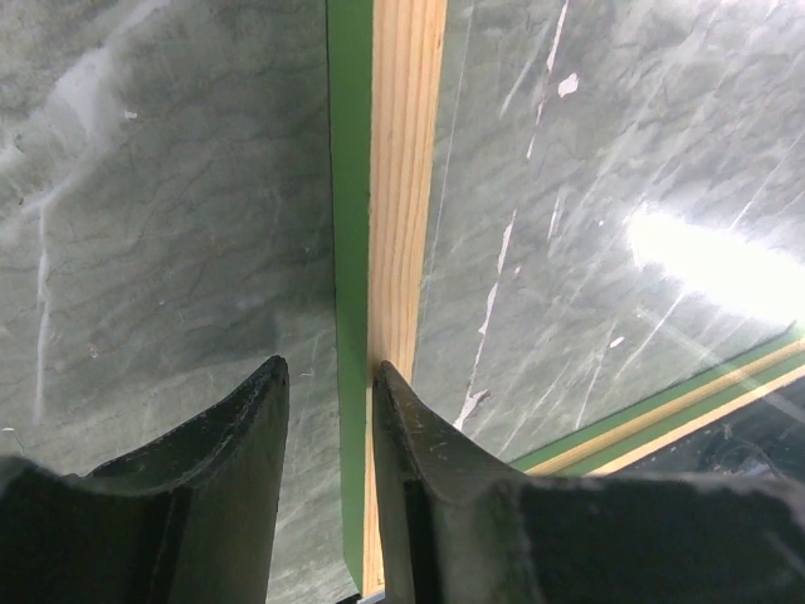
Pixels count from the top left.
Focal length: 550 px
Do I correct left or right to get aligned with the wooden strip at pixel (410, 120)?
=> Right.
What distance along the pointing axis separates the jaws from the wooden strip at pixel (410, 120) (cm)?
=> 2.8 centimetres.
